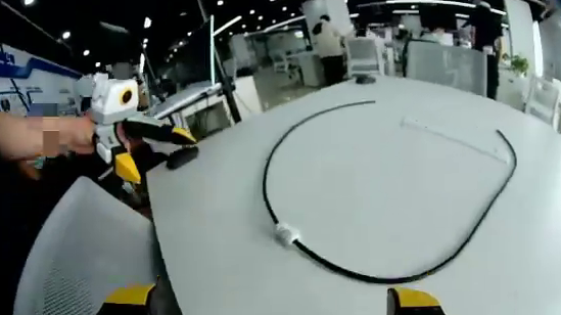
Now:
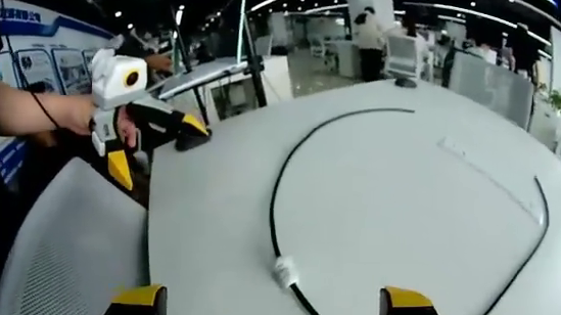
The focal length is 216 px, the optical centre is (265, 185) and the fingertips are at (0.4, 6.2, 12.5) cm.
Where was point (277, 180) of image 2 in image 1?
[264, 175]
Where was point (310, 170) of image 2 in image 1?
[291, 163]
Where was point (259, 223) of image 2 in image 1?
[255, 205]
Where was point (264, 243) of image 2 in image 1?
[264, 221]
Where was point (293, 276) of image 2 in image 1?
[295, 234]
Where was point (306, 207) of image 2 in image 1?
[294, 189]
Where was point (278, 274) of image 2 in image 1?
[280, 235]
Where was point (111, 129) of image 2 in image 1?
[114, 139]
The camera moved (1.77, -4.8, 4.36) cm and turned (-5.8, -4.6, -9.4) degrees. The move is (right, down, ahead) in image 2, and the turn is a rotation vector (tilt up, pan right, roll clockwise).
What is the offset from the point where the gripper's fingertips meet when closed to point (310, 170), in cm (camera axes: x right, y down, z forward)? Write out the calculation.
In image 1: (291, 163)
Lens distortion: small
Without the rotation = (291, 163) rotated by (5.8, 4.6, 9.4) degrees = (314, 146)
Shift in y = 146 - 170 = -24 px
Pixels from centre = 146 - 185 = -39 px
Depth = (focal length × move down - pixels from centre × move ahead) / shift = (216 × (-4.8) - (-39) × 4.36) / (-24) = (-1036.8 - (-170.04)) / (-24) = -866.76 / (-24) = 36.1 cm
Right of the camera ≈ 7.7 cm
Down from the camera ≈ -2.6 cm
Offset = (right, down, depth) - fingertips = (7.7, -2.6, 36.1) - (0.4, 6.2, 12.5) = (7.3, -8.8, 23.6) cm
Between the fingers? no
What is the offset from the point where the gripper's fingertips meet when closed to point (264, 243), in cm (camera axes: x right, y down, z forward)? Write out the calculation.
In image 1: (264, 221)
Lens distortion: small
Without the rotation = (264, 221) rotated by (5.8, 4.6, 9.4) degrees = (277, 200)
Shift in y = 200 - 243 = -43 px
Pixels from centre = 200 - 185 = 15 px
Depth = (focal length × move down - pixels from centre × move ahead) / shift = (216 × (-4.8) - 15 × 4.36) / (-43) = (-1036.8 - 65.4) / (-43) = -1102.2 / (-43) = 25.6 cm
Right of the camera ≈ -0.1 cm
Down from the camera ≈ 7.0 cm
Offset = (right, down, depth) - fingertips = (-0.1, 7.0, 25.6) - (0.4, 6.2, 12.5) = (-0.5, 0.8, 13.1) cm
Between the fingers? no
